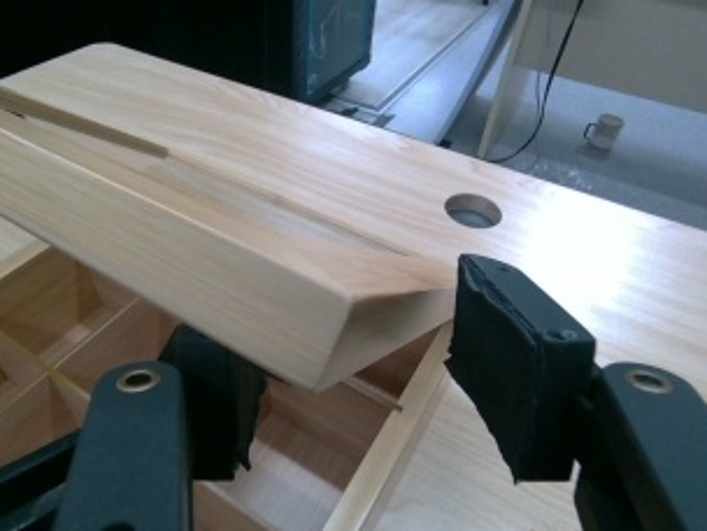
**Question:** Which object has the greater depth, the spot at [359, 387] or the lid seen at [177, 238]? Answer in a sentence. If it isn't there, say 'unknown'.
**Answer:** Of the spot at [359, 387] and the lid seen at [177, 238], the more distant from the viewpoint is the spot at [359, 387].

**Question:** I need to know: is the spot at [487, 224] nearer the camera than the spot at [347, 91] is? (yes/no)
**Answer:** Yes.

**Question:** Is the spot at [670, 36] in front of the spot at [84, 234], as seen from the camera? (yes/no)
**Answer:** No.

